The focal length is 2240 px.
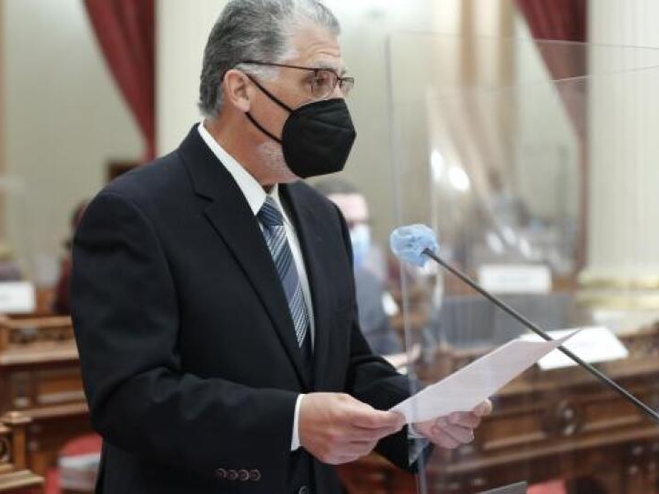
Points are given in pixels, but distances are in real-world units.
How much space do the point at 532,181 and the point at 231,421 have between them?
14.6m

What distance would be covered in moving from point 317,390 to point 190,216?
362 millimetres

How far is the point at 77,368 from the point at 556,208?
377cm

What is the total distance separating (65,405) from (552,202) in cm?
460

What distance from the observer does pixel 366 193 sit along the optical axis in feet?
91.9

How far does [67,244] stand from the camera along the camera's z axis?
15.9 metres

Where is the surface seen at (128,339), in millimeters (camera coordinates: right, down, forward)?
(-292, 135, 3263)

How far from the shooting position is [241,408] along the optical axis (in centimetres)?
325

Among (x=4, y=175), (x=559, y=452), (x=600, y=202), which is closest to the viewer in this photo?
(x=559, y=452)

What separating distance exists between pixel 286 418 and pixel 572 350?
2.11m

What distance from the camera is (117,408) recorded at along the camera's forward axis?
3.24 m

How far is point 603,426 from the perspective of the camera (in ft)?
23.2

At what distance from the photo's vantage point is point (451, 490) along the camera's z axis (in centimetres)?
551

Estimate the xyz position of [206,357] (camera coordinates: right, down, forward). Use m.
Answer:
(-0.19, 0.17, 3.46)

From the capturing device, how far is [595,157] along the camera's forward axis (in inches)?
351

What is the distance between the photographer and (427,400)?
3.23m

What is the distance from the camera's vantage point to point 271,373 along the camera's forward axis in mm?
3513

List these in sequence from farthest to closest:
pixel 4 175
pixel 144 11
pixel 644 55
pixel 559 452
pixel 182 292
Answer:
pixel 4 175 > pixel 144 11 > pixel 559 452 > pixel 644 55 > pixel 182 292

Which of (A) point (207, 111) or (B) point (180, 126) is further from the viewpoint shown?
(B) point (180, 126)

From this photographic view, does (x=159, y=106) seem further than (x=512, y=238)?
No

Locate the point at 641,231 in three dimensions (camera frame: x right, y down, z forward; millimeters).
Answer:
(1297, -64, 9308)

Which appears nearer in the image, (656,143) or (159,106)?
(656,143)

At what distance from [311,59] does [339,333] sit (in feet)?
1.55
